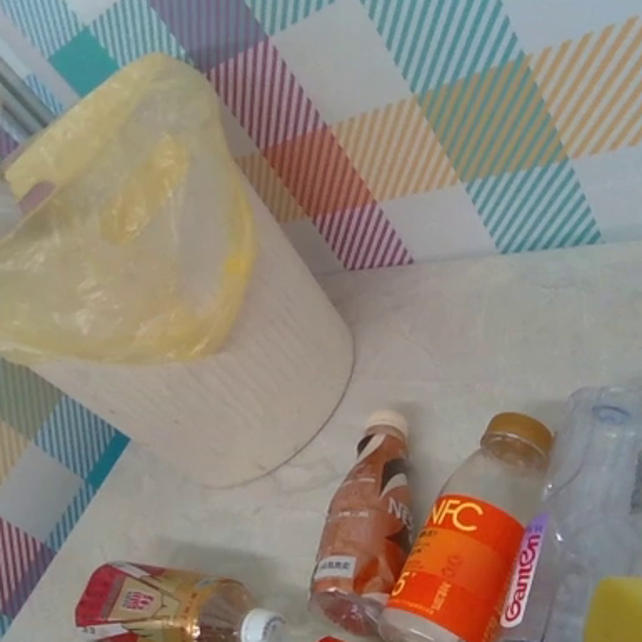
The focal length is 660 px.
Question: Were the photo reflected across its horizontal midline, where would the yellow liner bag at (x=112, y=217) end up, right or left?
[A] left
[B] right
Answer: [A] left

Question: If a marble started at the yellow liner bag at (x=112, y=217) and rolled straight toward the right edge of the photo, would it cross the photo's centre line?
[A] no
[B] yes
Answer: [B] yes

